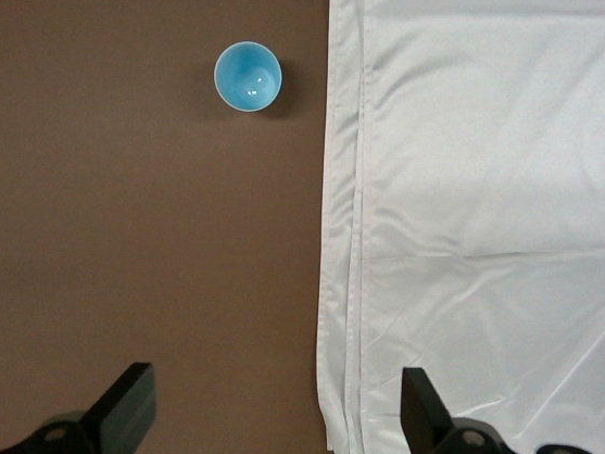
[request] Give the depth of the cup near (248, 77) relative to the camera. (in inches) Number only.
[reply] 21.4
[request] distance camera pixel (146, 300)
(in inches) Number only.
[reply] 23.8
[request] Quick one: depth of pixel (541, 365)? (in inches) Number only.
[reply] 24.2
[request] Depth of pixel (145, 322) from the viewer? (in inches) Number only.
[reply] 24.1
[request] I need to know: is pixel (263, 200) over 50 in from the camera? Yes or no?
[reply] No.
